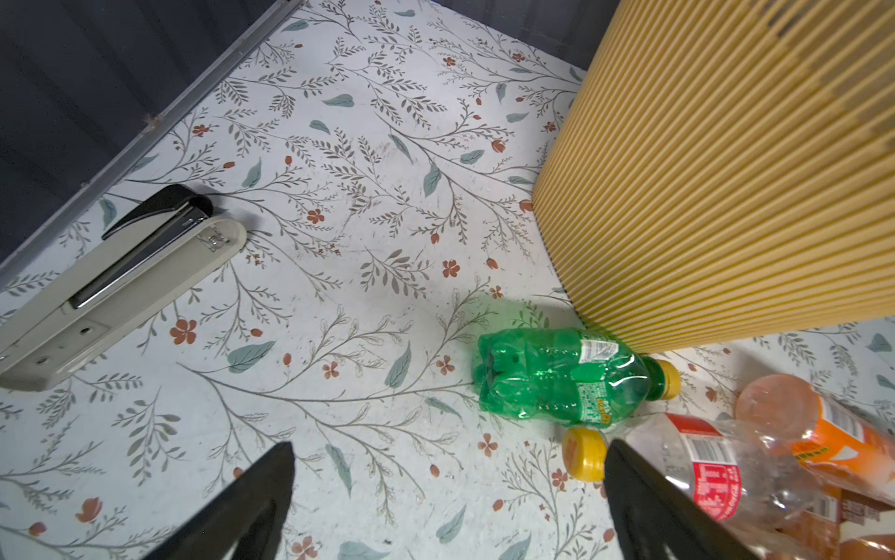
Filling the blank in 'the green bottle at column 570, row 376 is to the ___ of the stapler at column 166, row 246', which word makes it false, right or left? left
Scrolling through this picture from its upper end, which of the green bottle at column 570, row 376 or the stapler at column 166, row 246 do you come across first? the stapler
If a reach ended at the stapler at column 166, row 246 instead of the green bottle at column 570, row 376, which way must the arm go to fix it, left or right? right
